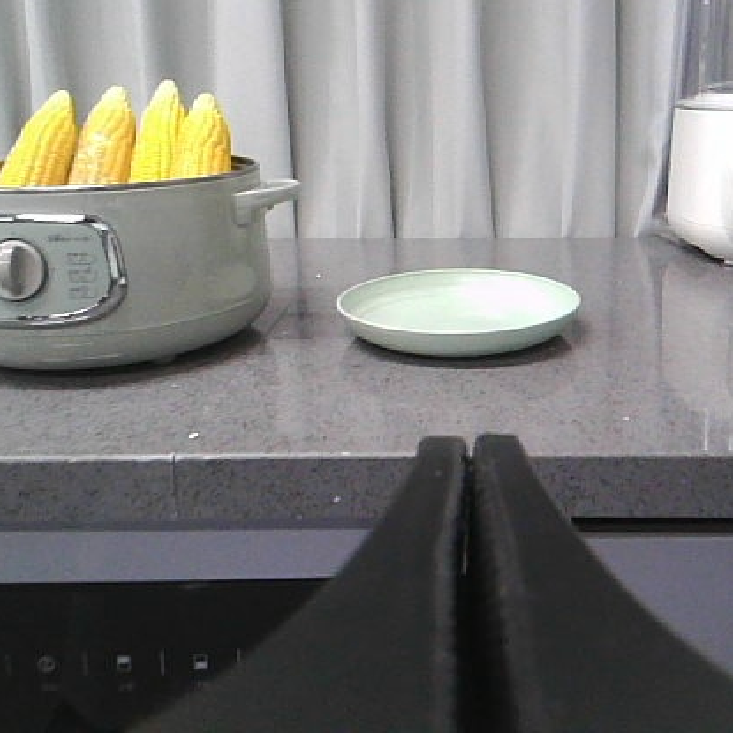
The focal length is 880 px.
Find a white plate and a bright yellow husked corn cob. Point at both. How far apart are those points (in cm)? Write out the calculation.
White plate: at (445, 309), depth ≈ 74.5 cm
Bright yellow husked corn cob: at (37, 159), depth ≈ 67.7 cm
Gap in the image plane ≈ 33.1 cm
Depth gap = 74.5 - 67.7 = 6.8 cm
Total distance = √(gap in the image plane² + depth gap²) = √(33.1² + 6.8²) = 33.8 cm
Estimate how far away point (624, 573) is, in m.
0.501
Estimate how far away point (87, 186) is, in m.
0.635
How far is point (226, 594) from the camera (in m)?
0.503
